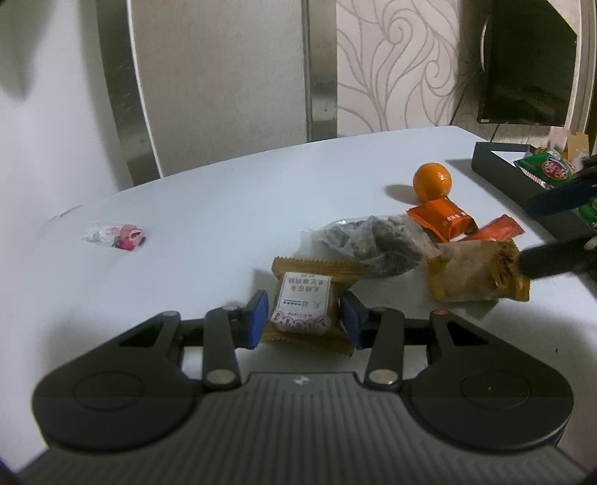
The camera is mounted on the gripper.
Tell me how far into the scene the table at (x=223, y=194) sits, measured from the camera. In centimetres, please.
Relative to the camera, the table at (x=223, y=194) sits at a depth of 31.1 centimetres.
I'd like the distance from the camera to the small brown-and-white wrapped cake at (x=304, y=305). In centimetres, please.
The small brown-and-white wrapped cake at (x=304, y=305) is at a depth of 13.5 centimetres.
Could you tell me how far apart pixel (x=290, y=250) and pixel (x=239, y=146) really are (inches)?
The estimated distance from pixel (x=239, y=146) to pixel (x=290, y=250) is 11.9 inches.
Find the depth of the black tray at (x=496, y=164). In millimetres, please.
Relative to the camera, the black tray at (x=496, y=164) sits at a depth of 305 millimetres.
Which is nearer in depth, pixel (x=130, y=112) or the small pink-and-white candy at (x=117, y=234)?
When pixel (x=130, y=112) and the small pink-and-white candy at (x=117, y=234) are compared by distance to the camera, the closer is the small pink-and-white candy at (x=117, y=234).
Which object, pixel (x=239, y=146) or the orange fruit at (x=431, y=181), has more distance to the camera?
In this photo, of pixel (x=239, y=146) and the orange fruit at (x=431, y=181), the more distant one is pixel (x=239, y=146).
